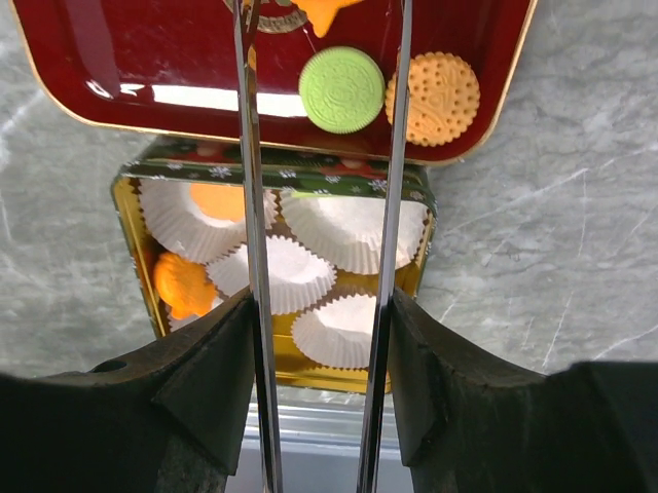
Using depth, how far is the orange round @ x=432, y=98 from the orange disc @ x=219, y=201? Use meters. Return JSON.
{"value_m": 0.135}

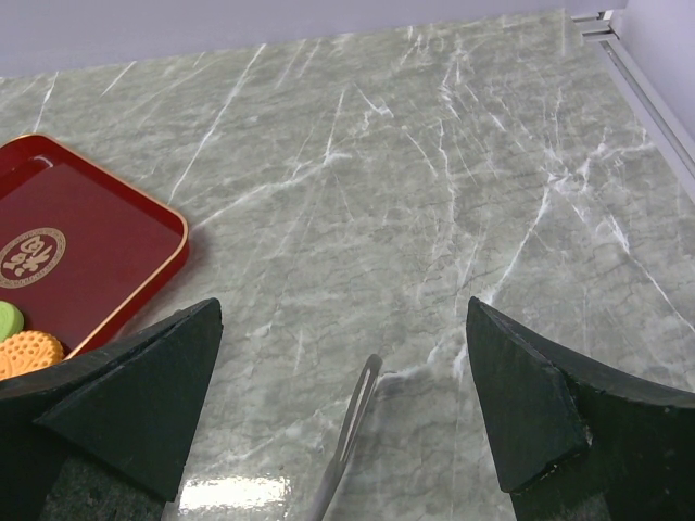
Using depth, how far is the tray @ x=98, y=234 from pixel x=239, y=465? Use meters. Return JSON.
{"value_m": 0.215}

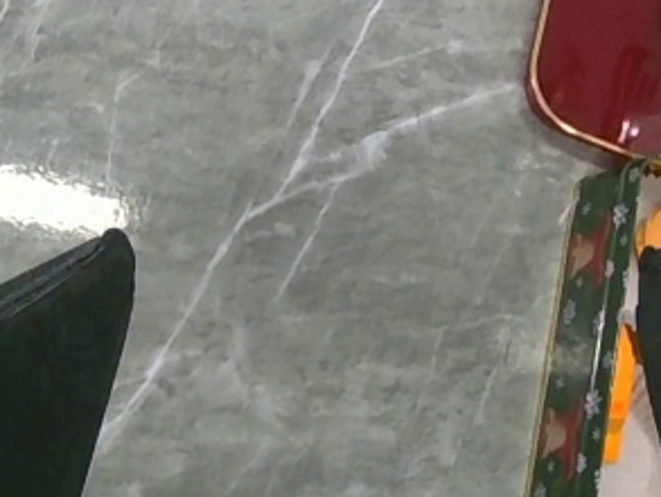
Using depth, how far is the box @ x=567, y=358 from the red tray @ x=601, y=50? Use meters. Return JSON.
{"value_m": 0.159}

